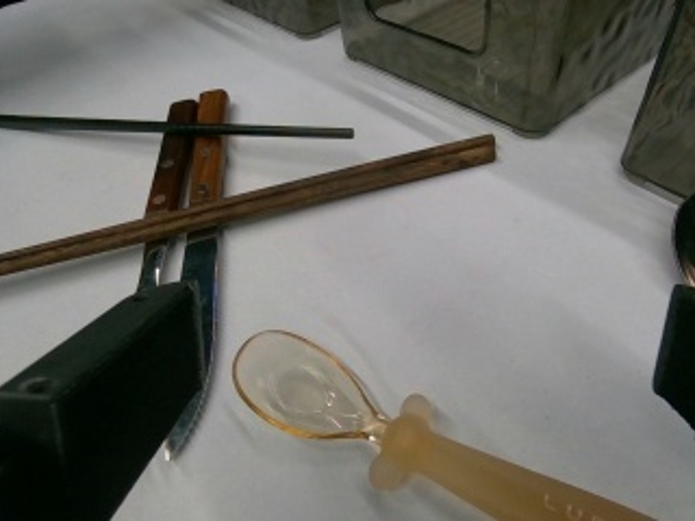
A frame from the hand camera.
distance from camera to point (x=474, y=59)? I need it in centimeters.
I'd say 21.8 cm.
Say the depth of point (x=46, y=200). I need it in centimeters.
Roughly 24.3 cm.
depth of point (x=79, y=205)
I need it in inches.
Its depth is about 9.3 in.
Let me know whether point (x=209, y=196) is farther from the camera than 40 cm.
no
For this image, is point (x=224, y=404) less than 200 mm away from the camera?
yes
